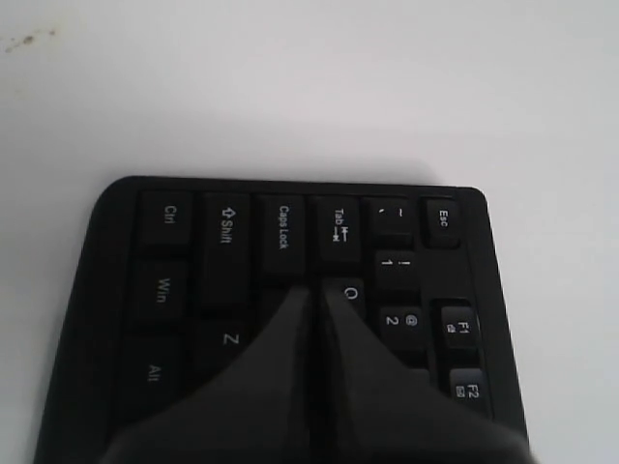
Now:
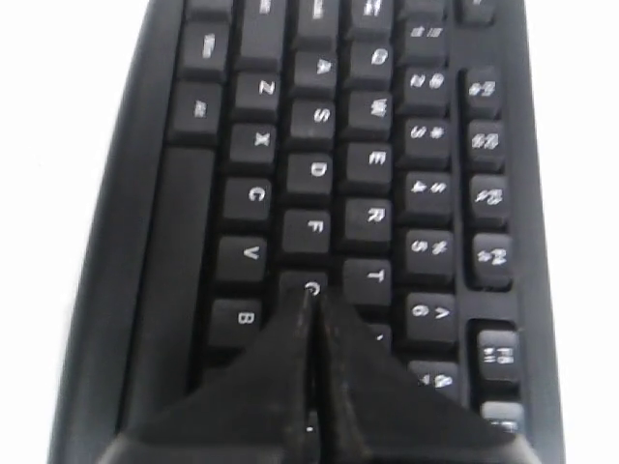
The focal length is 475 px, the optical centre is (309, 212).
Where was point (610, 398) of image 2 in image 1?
out of view
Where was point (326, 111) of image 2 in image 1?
hidden
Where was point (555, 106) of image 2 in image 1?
[524, 312]
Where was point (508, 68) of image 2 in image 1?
[481, 294]
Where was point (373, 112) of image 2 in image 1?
hidden
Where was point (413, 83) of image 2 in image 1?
[390, 323]
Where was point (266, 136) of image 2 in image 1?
hidden
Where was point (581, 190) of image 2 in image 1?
[557, 407]
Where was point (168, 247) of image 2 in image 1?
out of view
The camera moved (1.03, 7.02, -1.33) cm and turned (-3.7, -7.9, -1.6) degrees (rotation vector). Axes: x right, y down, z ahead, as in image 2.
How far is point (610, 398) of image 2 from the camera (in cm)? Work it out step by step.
Same point in image 1: out of view, so can't triangulate
Depth ≈ 15.9 cm
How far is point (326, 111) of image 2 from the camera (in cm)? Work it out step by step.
Same point in image 1: hidden, so can't triangulate
Depth ≈ 16.0 cm
